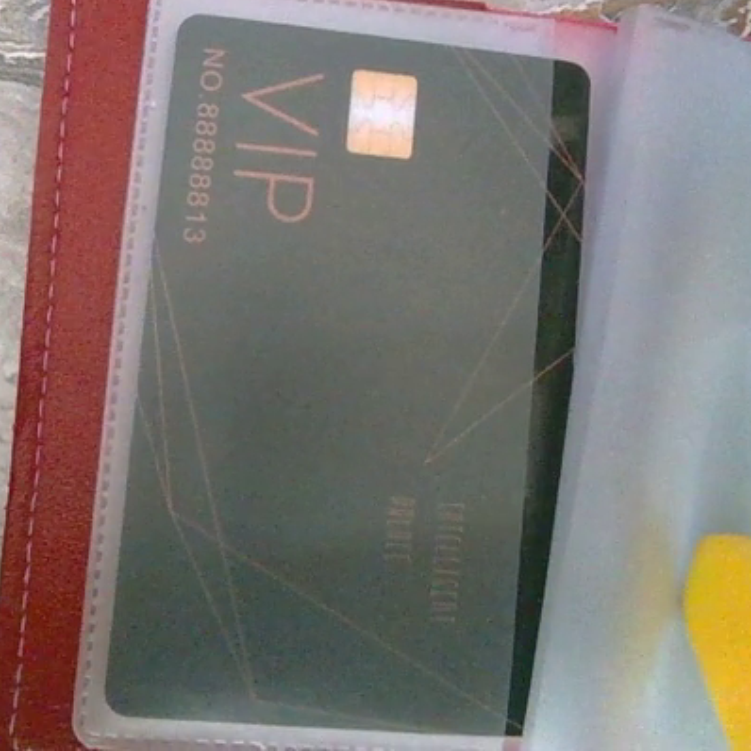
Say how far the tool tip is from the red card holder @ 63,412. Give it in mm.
39

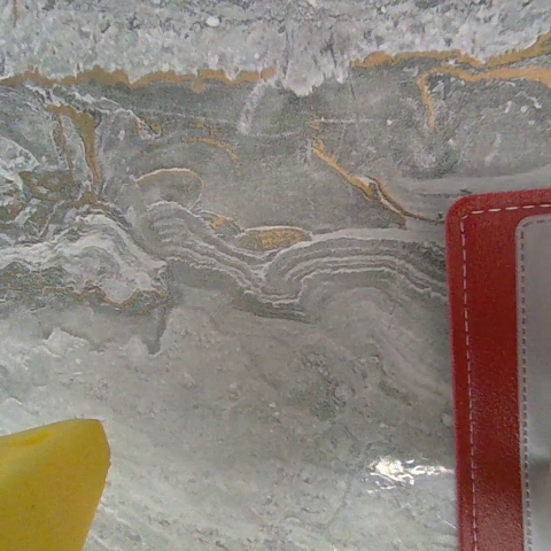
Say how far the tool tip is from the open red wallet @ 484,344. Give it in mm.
38

